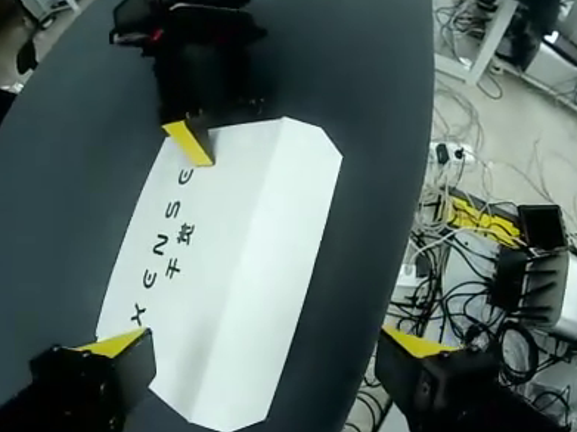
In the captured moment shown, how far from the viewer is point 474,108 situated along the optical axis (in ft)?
3.665

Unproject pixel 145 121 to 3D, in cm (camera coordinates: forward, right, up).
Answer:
(32.8, -16.7, 11.4)

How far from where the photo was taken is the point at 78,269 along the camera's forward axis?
28.2 centimetres

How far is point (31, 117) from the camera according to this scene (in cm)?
37.6

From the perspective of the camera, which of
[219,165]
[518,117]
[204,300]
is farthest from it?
[518,117]

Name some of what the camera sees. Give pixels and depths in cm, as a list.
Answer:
- white box (235, 261): 16.8 cm
- black table (45, 189): 32.2 cm

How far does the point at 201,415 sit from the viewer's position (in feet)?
0.463

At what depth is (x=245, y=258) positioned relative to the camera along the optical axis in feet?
0.547

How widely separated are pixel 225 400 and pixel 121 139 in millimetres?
312

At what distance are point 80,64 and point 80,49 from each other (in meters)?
0.054

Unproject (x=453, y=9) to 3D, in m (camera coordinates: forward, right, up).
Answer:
(1.254, 0.935, 1.142)

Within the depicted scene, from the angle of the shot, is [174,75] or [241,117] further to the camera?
[241,117]

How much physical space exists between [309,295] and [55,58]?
625mm

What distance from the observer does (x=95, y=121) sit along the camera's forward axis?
1.123 feet

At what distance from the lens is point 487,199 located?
998 mm

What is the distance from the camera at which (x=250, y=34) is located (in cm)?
22.5

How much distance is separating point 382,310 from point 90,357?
0.224 metres
